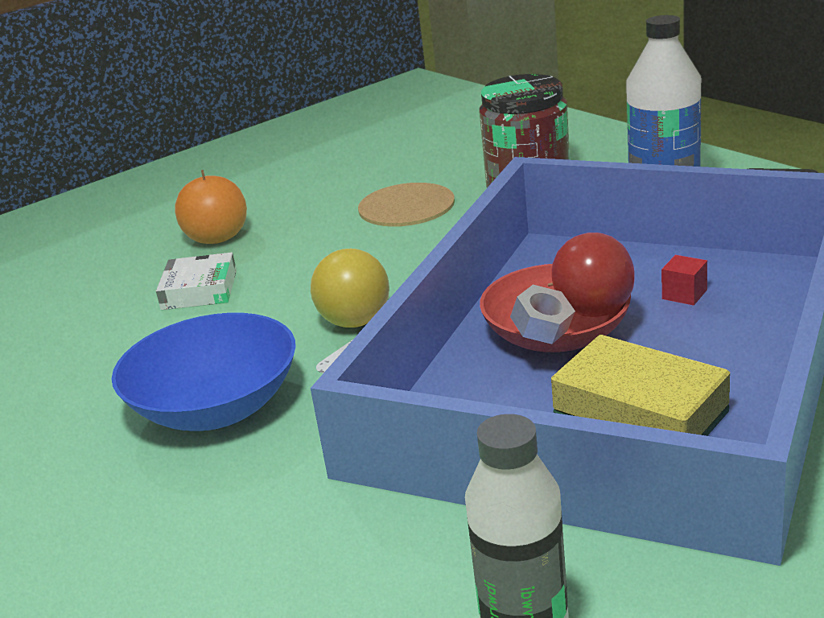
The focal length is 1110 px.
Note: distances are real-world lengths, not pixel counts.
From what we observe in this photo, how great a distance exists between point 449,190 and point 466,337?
305 mm

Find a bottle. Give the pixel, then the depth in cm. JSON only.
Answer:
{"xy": [515, 525], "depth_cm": 56.2}

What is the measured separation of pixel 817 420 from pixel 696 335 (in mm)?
131

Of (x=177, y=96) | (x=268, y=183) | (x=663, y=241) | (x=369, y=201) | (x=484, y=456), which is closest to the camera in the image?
(x=484, y=456)

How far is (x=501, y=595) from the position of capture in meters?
0.59

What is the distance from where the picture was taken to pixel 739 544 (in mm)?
648

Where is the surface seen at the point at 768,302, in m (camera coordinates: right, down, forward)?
(0.287, -0.005, 0.895)

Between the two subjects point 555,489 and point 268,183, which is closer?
point 555,489

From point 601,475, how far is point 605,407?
9.8 cm

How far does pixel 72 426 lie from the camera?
2.838ft

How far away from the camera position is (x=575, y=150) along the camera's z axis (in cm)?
123.8

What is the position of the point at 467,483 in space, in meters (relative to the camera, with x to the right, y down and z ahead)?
(0.035, 0.112, 0.714)

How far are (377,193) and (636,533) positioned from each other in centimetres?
59.8

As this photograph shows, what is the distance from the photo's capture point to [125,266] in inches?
43.69

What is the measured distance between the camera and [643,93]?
3.304ft

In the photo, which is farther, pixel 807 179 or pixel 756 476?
pixel 807 179

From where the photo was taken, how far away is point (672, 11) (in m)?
4.10

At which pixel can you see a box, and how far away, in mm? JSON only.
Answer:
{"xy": [196, 281], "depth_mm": 1014}

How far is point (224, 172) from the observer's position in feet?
4.28
